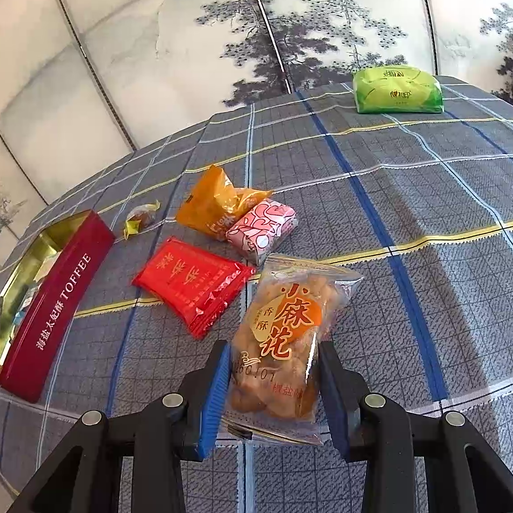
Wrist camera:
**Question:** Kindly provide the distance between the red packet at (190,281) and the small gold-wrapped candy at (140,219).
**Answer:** 14.5 cm

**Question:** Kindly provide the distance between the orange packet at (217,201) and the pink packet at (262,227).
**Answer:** 4.6 cm

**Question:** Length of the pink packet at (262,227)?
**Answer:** 5.1 cm

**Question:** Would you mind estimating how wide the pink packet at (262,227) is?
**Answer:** 3.3 cm

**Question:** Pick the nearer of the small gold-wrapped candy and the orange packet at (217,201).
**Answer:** the orange packet

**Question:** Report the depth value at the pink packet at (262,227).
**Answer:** 19.7 cm

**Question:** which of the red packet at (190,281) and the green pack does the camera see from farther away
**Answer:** the green pack

